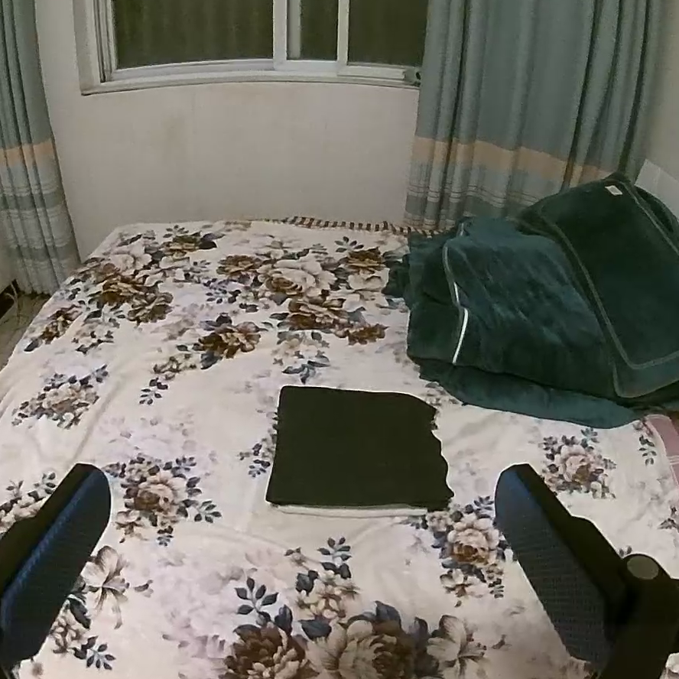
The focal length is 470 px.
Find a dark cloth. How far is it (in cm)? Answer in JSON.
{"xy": [345, 447], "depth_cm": 83.7}
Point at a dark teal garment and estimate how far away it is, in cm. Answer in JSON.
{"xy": [579, 310], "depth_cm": 92.8}
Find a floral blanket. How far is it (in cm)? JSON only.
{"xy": [235, 648], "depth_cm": 56.7}
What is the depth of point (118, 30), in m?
1.49
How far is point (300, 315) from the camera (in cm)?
116.4
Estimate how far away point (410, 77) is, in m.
1.43
